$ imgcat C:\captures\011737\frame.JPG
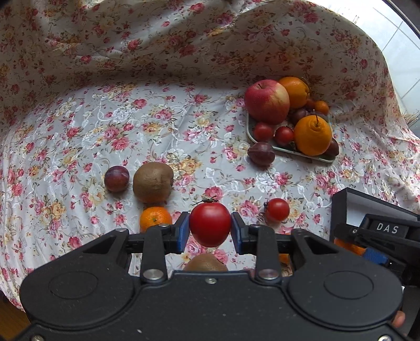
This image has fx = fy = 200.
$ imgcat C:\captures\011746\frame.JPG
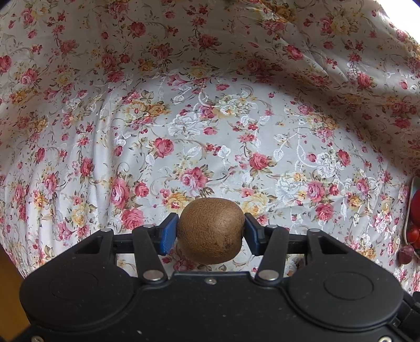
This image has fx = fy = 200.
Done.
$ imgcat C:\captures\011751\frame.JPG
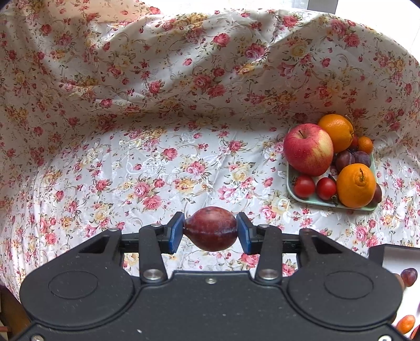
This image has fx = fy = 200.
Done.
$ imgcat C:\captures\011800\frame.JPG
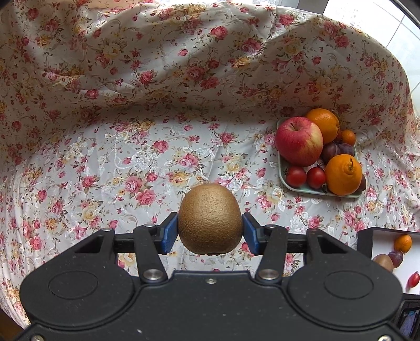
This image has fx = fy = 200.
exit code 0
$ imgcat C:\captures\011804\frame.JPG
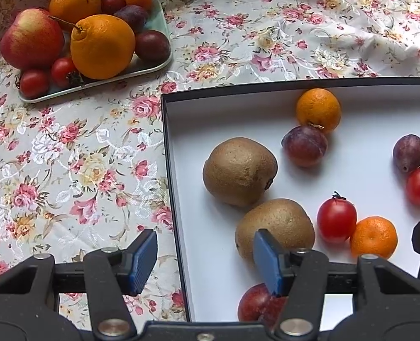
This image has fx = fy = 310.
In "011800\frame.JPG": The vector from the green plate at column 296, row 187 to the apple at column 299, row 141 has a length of 0.08 metres.
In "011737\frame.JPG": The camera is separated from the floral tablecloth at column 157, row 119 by 0.31 metres.
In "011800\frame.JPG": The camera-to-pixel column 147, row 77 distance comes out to 0.27 metres.
